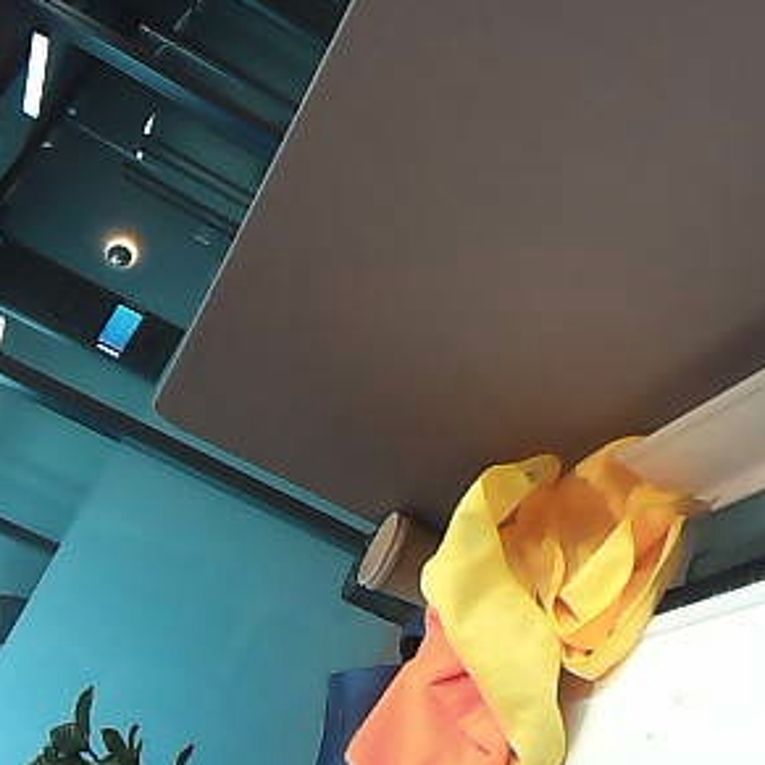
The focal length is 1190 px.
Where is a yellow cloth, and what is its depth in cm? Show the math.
Position in the image: (548, 571)
Opposite edges: (449, 535), (632, 648)
Apparent size = √((632 - 449)² + (648 - 535)²) = 215 px
True size ≈ 13.7 cm
Depth = focal length × true size / apparent size = 1190 × 13.7 / 215 = 75.8 cm
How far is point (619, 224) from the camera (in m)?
0.63
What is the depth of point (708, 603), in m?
0.69
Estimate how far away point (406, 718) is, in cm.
81.0
